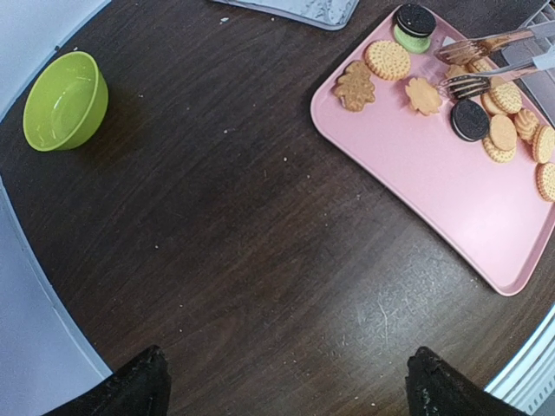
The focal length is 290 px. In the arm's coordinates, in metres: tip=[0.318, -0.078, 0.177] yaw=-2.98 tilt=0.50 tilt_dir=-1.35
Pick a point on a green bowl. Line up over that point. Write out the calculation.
Green bowl: pixel (65, 99)
Going straight down, the gripper lands at: (293, 288)
Gap right in the image: about -0.268 m
Gap up in the image: about 0.204 m
Image right, in the arm's axes = (cos(yaw), sin(yaw)) = (cos(-2.98), sin(-2.98)) = (-0.987, -0.161)
Image up, in the arm's axes = (-sin(yaw), cos(yaw)) = (0.161, -0.987)
Move = gap right * image right + gap up * image up = -0.268 * (-0.987, -0.161) + 0.204 * (0.161, -0.987) = (0.297, -0.158) m
New position = tip + move = (0.318, -0.078) + (0.297, -0.158) = (0.615, -0.236) m
Distance to move = sqrt(0.297^2 + (-0.158)^2) = 0.336 m
Lined up before moving (within 0.02 m)? 0.336 >= 0.02, so no
